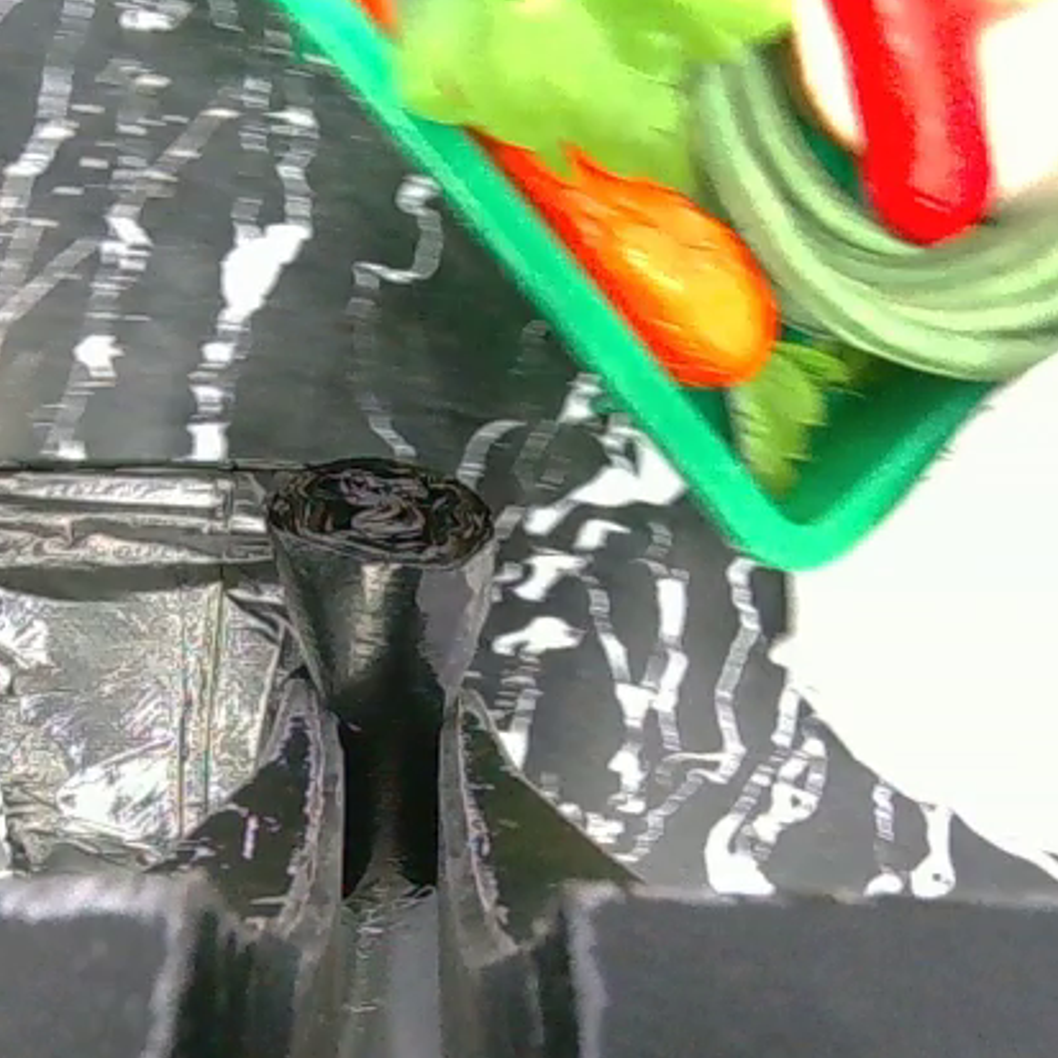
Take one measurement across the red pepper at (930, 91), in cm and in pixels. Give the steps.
True span: about 2.8 cm
Edge pixels: (856, 107), (976, 82)
Span in pixels = sqrt((976 - 856)^2 + (107 - 82)^2) = 123 px
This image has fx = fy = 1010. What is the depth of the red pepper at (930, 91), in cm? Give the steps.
Distance = focal length * true span / span in pixels = 1010 * 2.8 / 123 = 23.0 cm
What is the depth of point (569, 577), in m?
0.303
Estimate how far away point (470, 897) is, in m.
0.079
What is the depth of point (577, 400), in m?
0.297
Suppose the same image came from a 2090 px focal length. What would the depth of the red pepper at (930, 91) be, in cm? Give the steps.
Distance = focal length * true span / span in pixels = 2090 * 2.8 / 123 = 47.6 cm
